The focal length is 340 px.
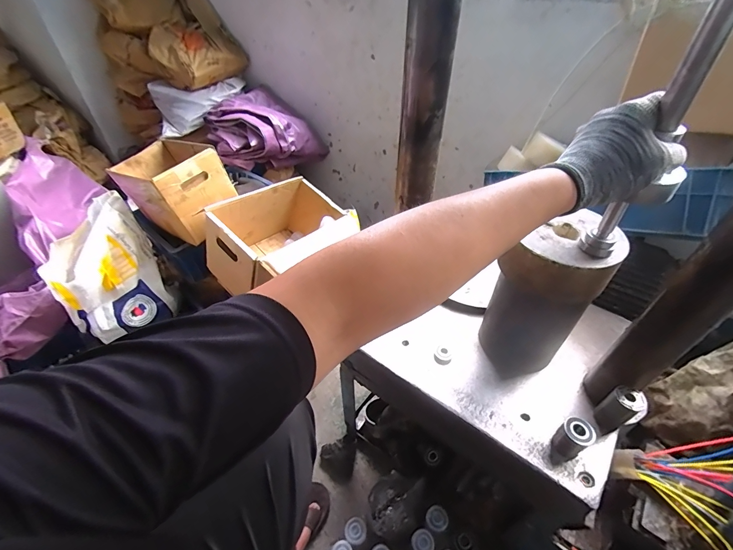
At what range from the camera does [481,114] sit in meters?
0.982

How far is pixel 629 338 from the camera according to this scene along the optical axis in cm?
47.3

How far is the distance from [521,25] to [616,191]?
722 millimetres

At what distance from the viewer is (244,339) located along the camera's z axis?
0.223m

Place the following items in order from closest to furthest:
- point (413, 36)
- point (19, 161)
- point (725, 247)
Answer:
point (725, 247) < point (413, 36) < point (19, 161)

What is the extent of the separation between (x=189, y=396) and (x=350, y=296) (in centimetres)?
12.0

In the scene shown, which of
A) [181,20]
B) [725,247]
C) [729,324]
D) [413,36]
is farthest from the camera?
[181,20]

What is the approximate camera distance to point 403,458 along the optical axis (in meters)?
0.844

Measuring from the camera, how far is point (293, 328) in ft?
0.780

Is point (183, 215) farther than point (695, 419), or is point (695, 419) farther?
point (183, 215)

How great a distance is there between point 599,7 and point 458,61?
30.6cm

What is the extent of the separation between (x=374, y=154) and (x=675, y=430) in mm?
1181

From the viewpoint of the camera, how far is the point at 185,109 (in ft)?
4.252

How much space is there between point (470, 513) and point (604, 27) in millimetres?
1112

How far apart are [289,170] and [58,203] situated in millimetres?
751

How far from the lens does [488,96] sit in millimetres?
940

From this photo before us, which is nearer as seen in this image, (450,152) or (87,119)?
(450,152)

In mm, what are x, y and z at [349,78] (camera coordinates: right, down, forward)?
(-59, -705, 1220)

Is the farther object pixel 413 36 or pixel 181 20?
pixel 181 20

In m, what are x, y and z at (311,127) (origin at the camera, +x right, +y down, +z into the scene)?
(-0.228, -0.607, 1.405)

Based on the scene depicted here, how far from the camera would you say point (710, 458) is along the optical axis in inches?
20.20

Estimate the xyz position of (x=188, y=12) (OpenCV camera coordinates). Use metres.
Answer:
(-0.699, -1.028, 1.337)

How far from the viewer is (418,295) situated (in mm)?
279
